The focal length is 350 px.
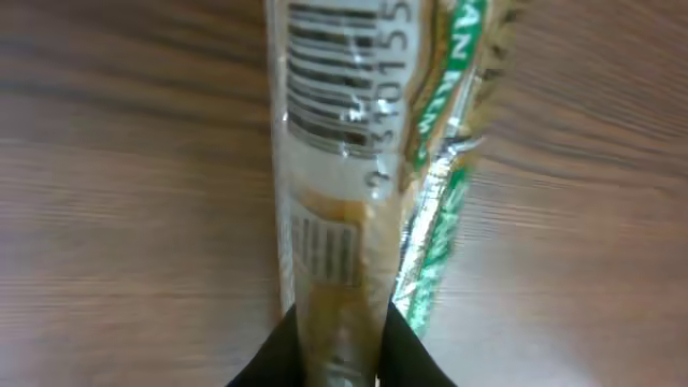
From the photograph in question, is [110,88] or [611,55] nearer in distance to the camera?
[110,88]

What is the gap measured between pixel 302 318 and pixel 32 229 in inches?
3.60

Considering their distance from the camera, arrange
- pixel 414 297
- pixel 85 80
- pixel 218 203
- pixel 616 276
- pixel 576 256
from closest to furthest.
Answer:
1. pixel 85 80
2. pixel 218 203
3. pixel 414 297
4. pixel 576 256
5. pixel 616 276

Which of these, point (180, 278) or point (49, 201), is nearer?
point (49, 201)

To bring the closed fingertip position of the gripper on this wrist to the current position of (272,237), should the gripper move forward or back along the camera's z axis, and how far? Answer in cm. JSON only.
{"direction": "forward", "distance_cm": 3.6}

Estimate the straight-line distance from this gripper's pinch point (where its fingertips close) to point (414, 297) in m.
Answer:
0.083

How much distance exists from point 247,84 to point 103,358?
0.395 ft

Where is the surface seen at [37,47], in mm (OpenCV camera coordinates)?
(-75, -36, 85)

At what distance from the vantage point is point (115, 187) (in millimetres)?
106

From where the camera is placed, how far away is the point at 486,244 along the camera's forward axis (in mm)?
168

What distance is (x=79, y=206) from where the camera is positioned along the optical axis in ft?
0.346

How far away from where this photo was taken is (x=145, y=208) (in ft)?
0.366

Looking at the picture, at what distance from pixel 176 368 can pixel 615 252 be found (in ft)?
0.799

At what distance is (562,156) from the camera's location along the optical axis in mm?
155

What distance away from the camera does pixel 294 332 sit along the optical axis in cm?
7.4

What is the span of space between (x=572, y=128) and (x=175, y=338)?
0.188 metres

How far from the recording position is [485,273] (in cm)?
17.8

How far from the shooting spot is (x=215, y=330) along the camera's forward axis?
14.4 centimetres

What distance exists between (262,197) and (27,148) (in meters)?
0.066

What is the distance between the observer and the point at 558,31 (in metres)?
0.125

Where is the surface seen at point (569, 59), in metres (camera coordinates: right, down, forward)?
(0.087, -0.051, 0.132)

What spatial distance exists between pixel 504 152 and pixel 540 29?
4.6 centimetres

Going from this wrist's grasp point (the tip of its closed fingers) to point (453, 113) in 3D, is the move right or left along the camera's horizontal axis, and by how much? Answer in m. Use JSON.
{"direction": "right", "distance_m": 0.040}

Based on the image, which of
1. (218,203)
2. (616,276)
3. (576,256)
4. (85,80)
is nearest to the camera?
(85,80)

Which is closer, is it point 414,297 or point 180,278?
point 180,278

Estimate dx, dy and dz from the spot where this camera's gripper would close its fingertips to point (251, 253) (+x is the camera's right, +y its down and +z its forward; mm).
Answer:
(-34, -12, 36)

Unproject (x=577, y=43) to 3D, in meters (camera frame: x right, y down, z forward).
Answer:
(0.089, -0.056, 0.130)
